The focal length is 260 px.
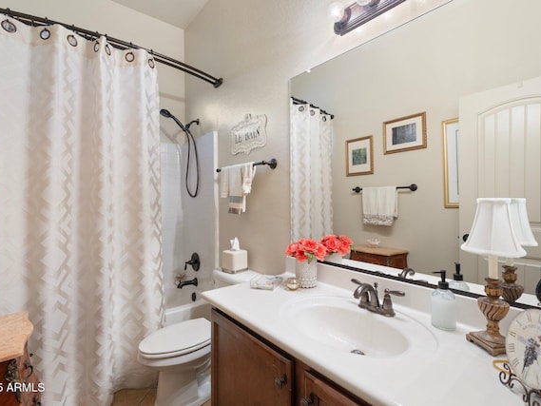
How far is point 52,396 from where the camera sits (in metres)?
1.53

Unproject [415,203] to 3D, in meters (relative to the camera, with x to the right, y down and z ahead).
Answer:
(0.59, 0.00, 1.04)

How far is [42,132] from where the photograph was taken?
1.53 metres

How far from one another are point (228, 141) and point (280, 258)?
98cm

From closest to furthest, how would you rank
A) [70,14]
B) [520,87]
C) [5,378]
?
[520,87], [5,378], [70,14]

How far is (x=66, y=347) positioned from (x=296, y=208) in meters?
1.56

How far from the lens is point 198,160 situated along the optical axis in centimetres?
235

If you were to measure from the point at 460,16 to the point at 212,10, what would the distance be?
1933mm

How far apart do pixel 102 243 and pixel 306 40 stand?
5.41 feet

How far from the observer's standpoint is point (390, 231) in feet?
3.69

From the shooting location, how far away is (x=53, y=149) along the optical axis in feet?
5.01

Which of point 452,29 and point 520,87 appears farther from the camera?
point 452,29

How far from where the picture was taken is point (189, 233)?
8.09ft

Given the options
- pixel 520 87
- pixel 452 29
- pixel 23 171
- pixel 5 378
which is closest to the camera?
pixel 520 87

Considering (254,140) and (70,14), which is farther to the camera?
(70,14)

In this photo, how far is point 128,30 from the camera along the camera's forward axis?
2.31 metres

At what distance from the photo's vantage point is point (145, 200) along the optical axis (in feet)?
5.70

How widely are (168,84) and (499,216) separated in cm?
268

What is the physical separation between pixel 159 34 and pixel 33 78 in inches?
50.8

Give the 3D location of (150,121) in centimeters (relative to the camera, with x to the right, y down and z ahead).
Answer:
(-81, -56, 181)

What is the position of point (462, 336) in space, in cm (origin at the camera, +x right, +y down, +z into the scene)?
(58, 40, 77)

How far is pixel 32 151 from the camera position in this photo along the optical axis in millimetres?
1528

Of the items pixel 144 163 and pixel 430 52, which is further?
pixel 144 163
